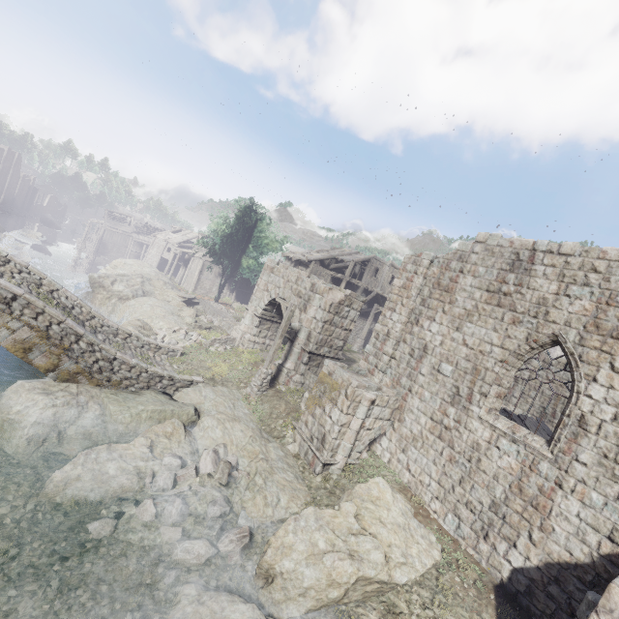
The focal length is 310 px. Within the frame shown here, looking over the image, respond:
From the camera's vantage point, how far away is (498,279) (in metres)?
10.8

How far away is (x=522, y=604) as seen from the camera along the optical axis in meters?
8.01

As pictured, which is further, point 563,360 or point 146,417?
point 563,360

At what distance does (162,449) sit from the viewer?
1048cm

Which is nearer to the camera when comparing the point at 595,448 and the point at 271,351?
the point at 595,448

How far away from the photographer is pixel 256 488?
31.8ft

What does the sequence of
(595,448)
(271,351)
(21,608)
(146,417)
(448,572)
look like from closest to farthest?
(21,608) → (595,448) → (448,572) → (146,417) → (271,351)

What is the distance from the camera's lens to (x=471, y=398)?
10.4 meters

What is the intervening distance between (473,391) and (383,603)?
6448 millimetres

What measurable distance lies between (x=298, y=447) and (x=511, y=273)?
1008cm

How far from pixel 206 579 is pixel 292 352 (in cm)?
1068

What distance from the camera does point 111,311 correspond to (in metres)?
25.7

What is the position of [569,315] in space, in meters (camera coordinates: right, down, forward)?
(7.53, 0.18, 8.97)

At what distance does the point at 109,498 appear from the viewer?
872cm

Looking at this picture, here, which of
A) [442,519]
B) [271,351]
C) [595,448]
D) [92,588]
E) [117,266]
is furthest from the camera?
[117,266]

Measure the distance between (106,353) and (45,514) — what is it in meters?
5.72

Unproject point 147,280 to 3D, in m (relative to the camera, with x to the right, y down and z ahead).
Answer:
(-16.40, -2.89, 31.33)

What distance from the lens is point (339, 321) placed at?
17.2 m

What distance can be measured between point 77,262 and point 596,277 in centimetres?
5829

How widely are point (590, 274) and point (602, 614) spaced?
779cm

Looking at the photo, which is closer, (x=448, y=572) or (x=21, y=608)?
(x=21, y=608)

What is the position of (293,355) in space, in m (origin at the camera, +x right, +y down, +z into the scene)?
(-0.88, 2.53, 17.02)

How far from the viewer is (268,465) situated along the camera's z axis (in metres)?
10.9
